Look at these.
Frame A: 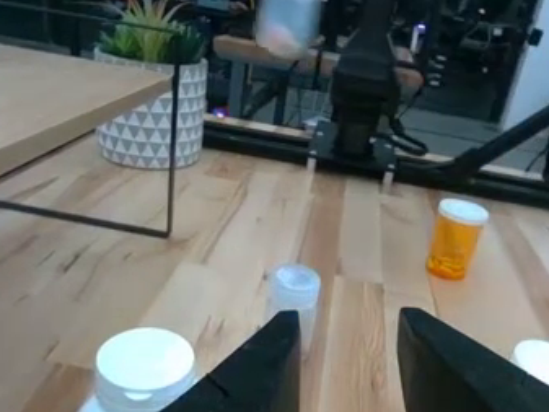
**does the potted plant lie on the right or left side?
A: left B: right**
A

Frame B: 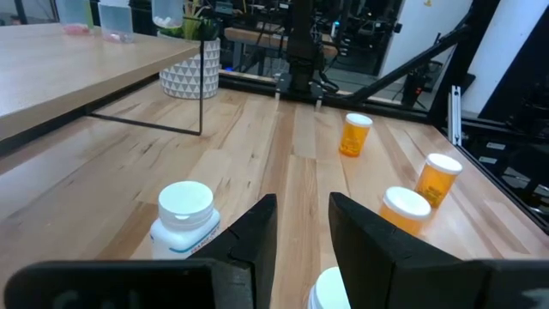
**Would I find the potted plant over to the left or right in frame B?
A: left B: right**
A

